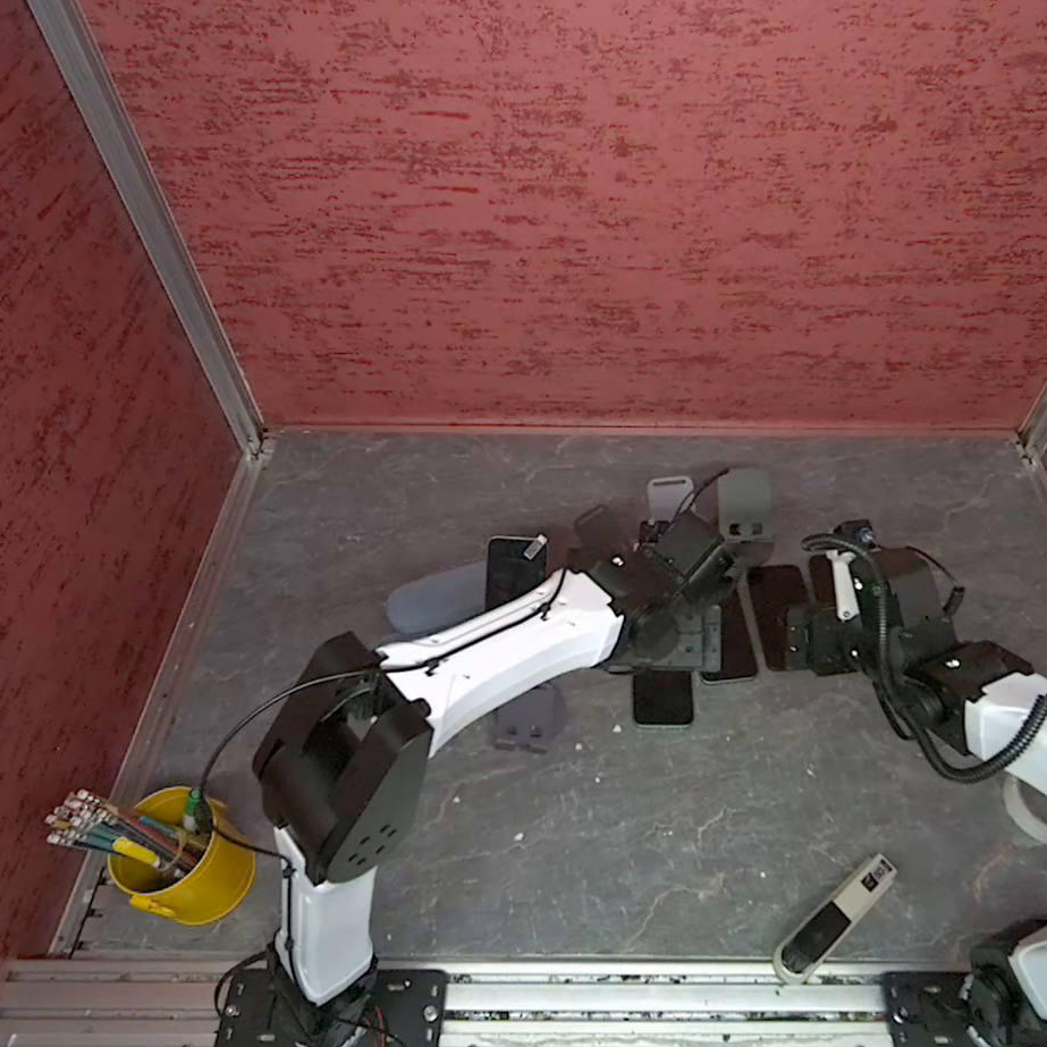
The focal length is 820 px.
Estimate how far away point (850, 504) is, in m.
1.15
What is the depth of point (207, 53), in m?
0.85
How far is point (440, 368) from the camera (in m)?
1.17
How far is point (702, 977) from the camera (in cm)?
79.1
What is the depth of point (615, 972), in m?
0.79
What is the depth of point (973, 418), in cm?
125.8
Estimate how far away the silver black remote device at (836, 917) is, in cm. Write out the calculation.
Edges: (781, 979), (890, 855)
Actual size ≈ 15.8 cm
Size in pixels = sqrt((890 - 781)^2 + (979 - 855)^2) = 165 px
Distance = focal length * actual size / size in pixels = 820 * 15.8 / 165 = 78.5 cm
